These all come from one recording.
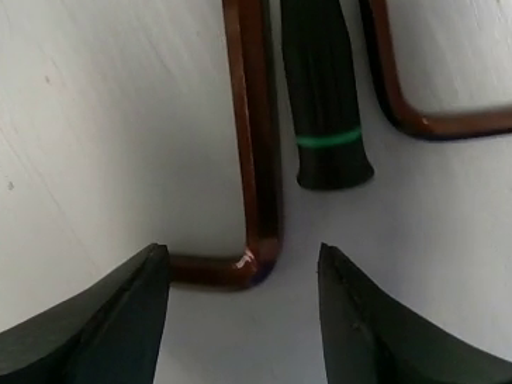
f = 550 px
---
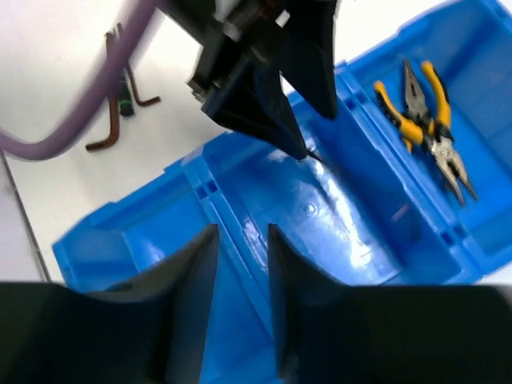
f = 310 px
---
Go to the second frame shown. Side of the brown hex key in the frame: left.
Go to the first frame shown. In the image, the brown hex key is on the right.
